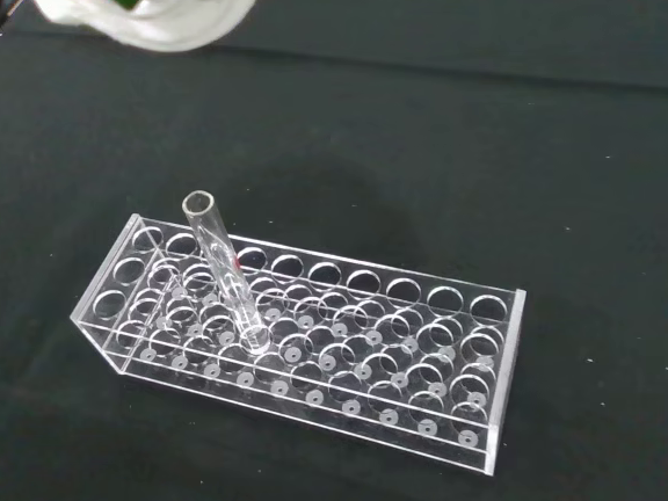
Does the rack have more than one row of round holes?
Yes, it does.
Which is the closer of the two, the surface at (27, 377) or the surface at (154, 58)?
the surface at (27, 377)
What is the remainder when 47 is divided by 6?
The remainder is 5.
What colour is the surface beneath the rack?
The surface is black or very dark grey.
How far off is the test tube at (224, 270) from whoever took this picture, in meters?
approximately 0.387 m
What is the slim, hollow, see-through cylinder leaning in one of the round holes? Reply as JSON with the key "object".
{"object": "test tube"}
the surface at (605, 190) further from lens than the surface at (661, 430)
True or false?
true
